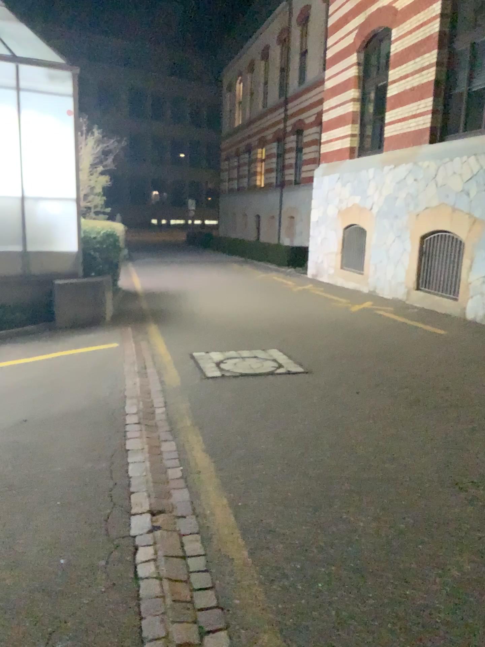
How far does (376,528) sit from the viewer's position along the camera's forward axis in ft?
8.84

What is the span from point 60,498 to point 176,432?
1096 millimetres

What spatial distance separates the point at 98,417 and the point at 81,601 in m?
2.01

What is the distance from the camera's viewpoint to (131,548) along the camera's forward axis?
2488mm

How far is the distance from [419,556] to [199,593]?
1.02 m

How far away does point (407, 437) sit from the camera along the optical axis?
383 cm

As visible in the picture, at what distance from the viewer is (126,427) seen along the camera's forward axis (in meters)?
3.88

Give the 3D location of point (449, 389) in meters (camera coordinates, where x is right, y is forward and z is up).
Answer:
(1.87, 4.85, -0.65)

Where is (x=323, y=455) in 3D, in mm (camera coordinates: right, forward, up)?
(538, 3549, -911)

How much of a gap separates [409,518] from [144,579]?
138 cm

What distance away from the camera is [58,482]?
3.10 metres

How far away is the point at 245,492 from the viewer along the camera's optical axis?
10.0 ft

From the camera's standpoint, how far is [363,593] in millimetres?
2221

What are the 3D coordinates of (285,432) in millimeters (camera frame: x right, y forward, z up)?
(319, 3918, -841)

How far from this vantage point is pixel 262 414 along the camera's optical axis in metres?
4.26

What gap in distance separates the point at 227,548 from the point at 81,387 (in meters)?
2.67

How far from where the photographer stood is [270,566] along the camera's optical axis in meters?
2.40
